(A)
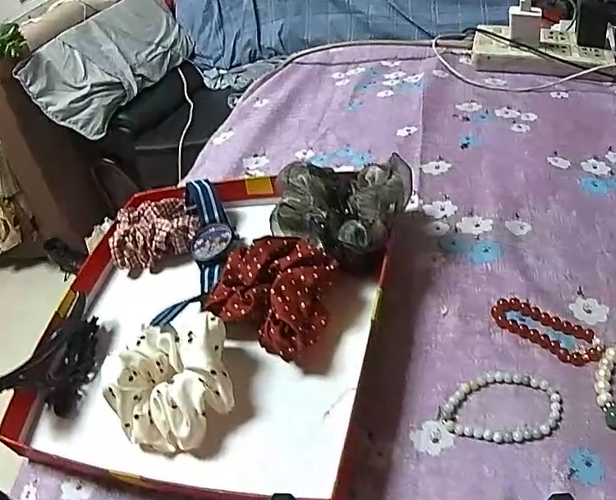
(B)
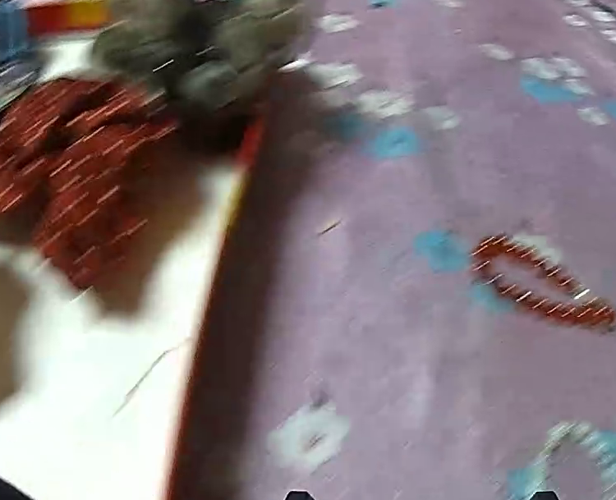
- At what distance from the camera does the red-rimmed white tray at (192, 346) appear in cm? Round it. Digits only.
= 15
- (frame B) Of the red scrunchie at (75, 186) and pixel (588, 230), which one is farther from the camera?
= pixel (588, 230)
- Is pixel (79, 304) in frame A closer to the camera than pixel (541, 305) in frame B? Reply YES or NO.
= NO
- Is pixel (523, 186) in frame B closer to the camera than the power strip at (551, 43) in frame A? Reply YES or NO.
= YES
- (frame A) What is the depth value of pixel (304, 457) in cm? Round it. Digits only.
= 27
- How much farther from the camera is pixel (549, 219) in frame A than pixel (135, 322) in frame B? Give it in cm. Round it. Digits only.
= 20
